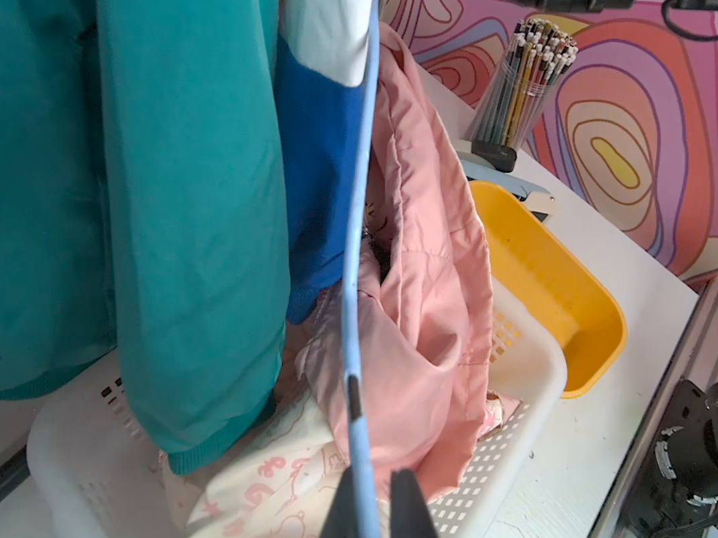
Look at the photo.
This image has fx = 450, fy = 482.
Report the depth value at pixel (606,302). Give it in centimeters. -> 50.1
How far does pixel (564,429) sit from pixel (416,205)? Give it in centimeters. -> 37.0
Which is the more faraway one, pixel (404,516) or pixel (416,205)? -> pixel (416,205)
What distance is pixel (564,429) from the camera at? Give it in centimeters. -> 48.3
